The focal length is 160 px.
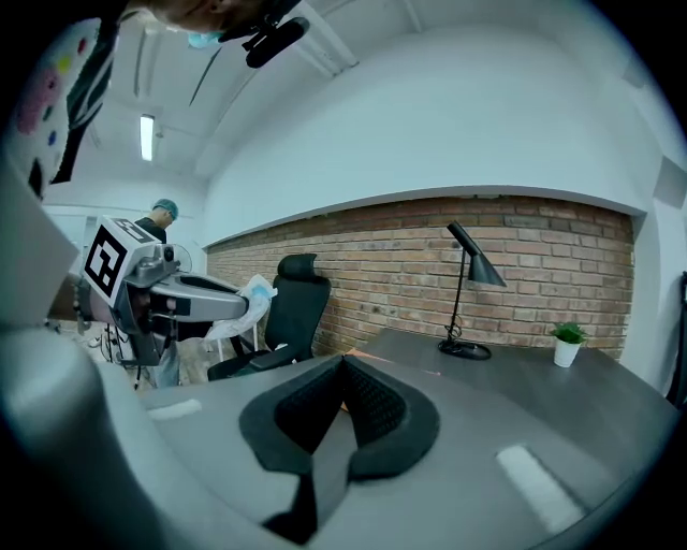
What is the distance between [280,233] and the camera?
4.609ft

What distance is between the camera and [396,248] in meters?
0.837

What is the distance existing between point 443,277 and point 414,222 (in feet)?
1.026

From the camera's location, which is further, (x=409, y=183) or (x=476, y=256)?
(x=409, y=183)

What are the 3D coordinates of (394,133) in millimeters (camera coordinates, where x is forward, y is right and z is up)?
(683, 279, 750)

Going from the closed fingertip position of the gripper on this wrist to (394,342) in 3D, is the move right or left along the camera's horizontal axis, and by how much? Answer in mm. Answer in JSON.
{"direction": "right", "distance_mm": 242}

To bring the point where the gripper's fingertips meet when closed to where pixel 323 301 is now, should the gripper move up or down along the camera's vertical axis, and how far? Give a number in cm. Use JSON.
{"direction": "down", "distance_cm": 9.8}

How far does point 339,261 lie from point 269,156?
1.346 m

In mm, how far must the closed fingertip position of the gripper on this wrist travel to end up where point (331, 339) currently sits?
1059

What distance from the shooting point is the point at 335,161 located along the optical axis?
893mm

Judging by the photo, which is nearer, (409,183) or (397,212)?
(409,183)

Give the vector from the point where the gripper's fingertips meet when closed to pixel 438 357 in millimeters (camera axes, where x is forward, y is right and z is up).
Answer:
(424, 376, -264)

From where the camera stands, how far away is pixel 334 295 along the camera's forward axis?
3.500 ft

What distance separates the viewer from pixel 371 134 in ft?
2.470

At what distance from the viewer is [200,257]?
119.58 inches

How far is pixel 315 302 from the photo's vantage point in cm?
92.7

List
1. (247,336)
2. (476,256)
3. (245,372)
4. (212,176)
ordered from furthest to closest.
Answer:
(212,176) → (247,336) → (245,372) → (476,256)

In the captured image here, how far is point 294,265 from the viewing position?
102.9cm

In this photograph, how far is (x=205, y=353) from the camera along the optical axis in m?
1.495

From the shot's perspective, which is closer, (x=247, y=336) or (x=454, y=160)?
(x=454, y=160)

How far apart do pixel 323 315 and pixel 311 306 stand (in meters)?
0.219

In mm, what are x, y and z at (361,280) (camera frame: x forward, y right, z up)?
(956, 113, -39)

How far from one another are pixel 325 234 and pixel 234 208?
157.9 cm

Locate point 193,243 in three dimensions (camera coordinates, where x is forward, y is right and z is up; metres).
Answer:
(2.908, -3.382, 0.710)

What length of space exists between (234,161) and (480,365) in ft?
11.250

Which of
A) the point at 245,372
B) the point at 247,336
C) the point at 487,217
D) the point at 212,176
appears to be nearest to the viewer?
the point at 487,217

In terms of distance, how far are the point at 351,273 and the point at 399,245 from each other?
1.094ft
